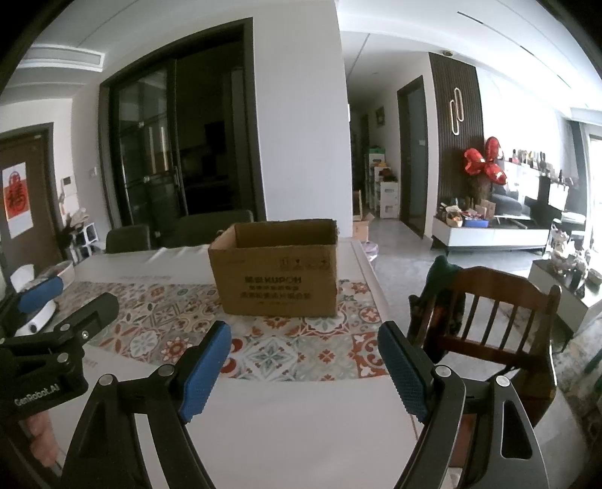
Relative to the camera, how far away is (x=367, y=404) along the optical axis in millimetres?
259

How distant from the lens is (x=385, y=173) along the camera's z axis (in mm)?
3562

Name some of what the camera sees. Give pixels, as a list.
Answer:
- wooden chair (496, 320)

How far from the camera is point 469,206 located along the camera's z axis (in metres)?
2.060

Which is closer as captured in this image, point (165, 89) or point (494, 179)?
point (165, 89)

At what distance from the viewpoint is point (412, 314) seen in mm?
497

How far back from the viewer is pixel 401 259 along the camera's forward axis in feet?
7.405

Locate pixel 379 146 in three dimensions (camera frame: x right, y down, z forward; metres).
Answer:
(1.439, -2.157, 3.919)

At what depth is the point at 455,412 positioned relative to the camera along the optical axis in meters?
0.051

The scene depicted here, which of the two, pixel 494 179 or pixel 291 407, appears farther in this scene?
pixel 494 179

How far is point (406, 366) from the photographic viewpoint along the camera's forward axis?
0.082 metres

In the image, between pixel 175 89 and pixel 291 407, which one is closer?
pixel 291 407

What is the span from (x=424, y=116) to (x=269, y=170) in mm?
2220

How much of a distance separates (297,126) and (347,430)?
153.5cm

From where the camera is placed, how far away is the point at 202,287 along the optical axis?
0.567 metres

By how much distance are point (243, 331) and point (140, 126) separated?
2048 millimetres

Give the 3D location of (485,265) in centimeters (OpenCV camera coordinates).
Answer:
(193.2, 7.3, 193.6)

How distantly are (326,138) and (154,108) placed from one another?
1.452 metres
